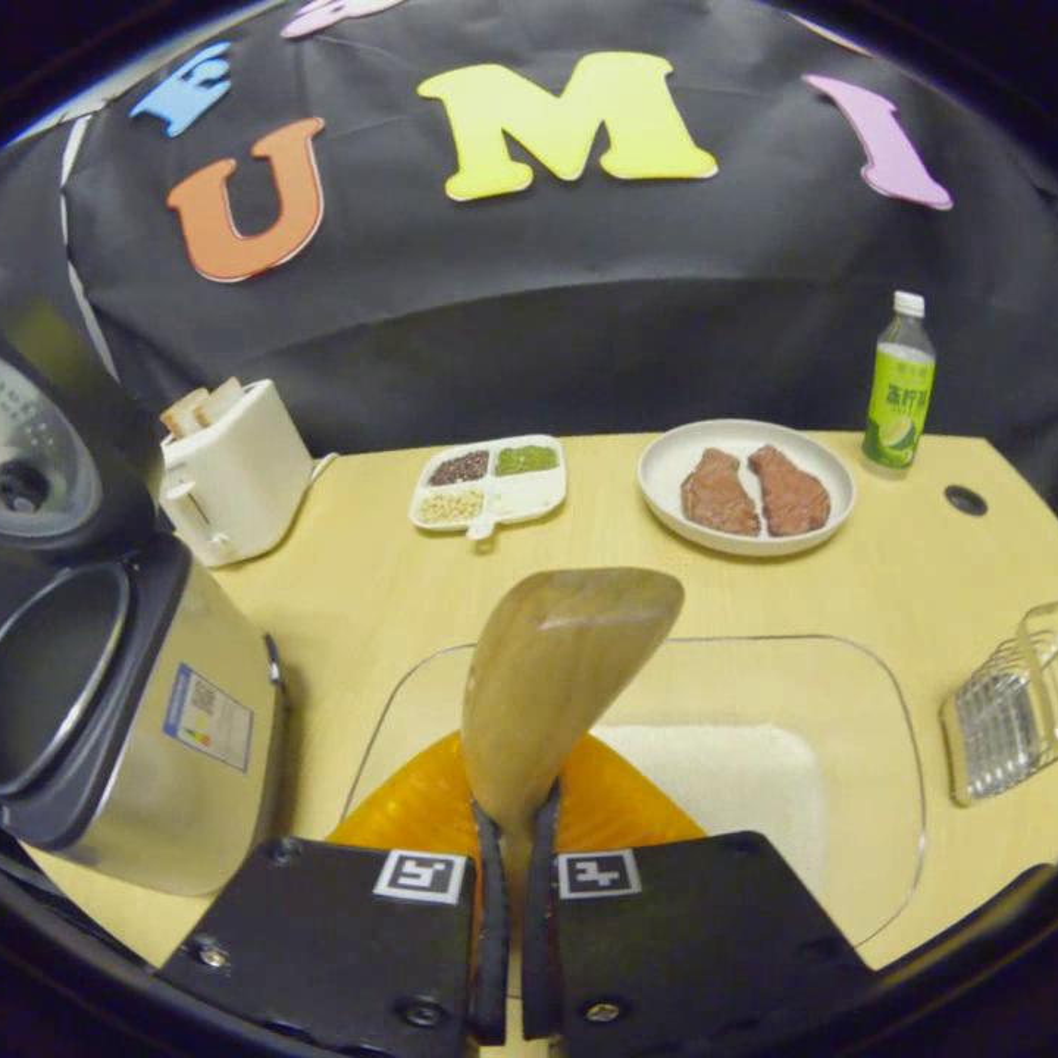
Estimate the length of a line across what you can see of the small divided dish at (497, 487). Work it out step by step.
Actual span ≈ 16.3 cm
Edges: (412, 502), (565, 476)
Span in pixels = √((565 - 412)² + (502 - 476)²) = 155 px
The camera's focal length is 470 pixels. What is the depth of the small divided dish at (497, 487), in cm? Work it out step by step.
Depth = focal length × actual span / span in pixels = 470 × 16.3 / 155 = 49.4 cm
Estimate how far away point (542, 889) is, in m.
0.06
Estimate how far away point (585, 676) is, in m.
0.08
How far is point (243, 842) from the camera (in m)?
0.17
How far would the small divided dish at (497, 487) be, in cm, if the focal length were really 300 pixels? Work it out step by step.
Depth = focal length × actual span / span in pixels = 300 × 16.3 / 155 = 31.5 cm
